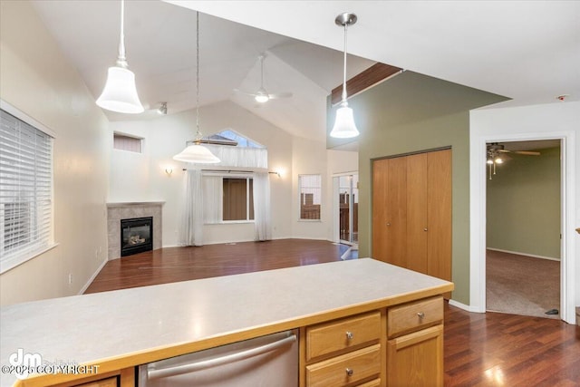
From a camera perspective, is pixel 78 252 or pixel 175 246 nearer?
pixel 78 252

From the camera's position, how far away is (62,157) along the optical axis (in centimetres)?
305

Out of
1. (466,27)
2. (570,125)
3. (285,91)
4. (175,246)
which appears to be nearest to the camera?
(466,27)

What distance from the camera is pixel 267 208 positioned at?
8.12 m

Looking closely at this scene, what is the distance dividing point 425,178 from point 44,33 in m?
4.45

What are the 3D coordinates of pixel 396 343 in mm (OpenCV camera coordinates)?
(524, 740, 1326)

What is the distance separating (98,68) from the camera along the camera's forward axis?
345 centimetres

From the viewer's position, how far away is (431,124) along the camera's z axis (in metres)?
3.58

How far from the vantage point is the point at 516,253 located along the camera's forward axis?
5.95m

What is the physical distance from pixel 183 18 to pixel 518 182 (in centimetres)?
714

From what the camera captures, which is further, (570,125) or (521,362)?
(570,125)

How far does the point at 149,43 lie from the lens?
3.22 meters

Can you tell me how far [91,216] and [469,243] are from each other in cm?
551

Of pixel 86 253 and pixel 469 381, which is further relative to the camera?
pixel 86 253

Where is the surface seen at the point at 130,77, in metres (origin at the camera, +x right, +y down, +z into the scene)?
(-0.72, -0.52, 1.21)

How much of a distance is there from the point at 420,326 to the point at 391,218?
117 inches

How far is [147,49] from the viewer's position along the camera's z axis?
3.33m

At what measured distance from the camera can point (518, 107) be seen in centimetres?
302

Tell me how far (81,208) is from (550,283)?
22.8 feet

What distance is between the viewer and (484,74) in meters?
2.32

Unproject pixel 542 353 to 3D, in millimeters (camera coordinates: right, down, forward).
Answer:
(2146, 1364, 2293)

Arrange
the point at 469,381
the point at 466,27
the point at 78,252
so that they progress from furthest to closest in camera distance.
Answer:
the point at 78,252 → the point at 469,381 → the point at 466,27

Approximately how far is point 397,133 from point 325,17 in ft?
9.39
